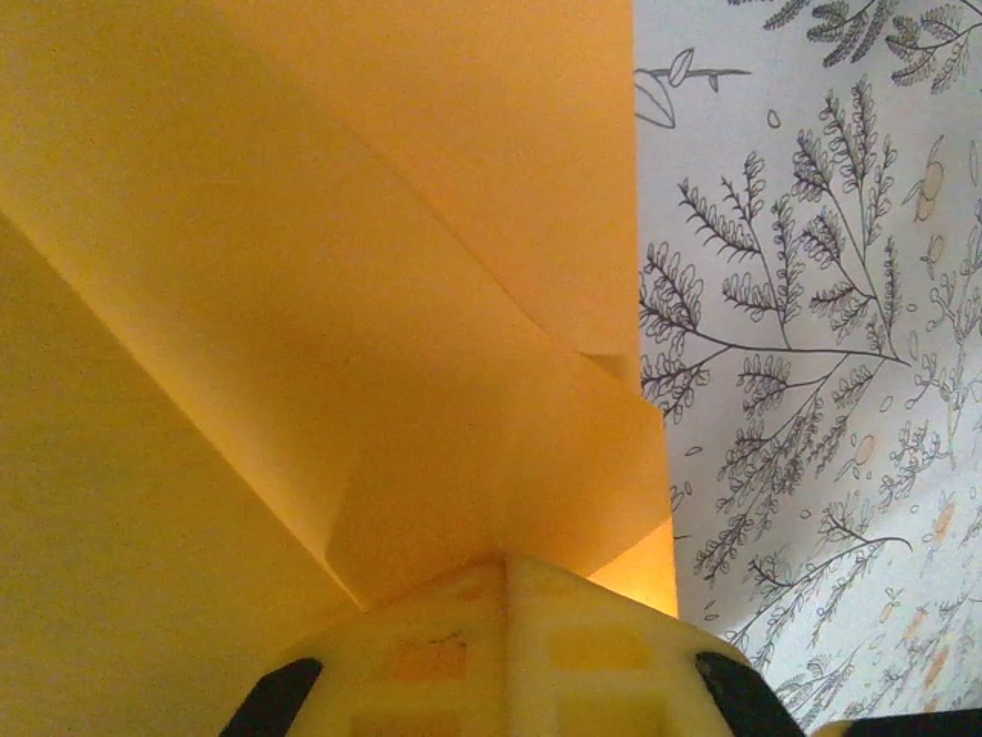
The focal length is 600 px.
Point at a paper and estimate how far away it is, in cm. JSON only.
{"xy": [309, 303], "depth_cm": 6.3}
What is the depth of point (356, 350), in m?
0.07
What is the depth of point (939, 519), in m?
0.22
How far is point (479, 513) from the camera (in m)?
0.09
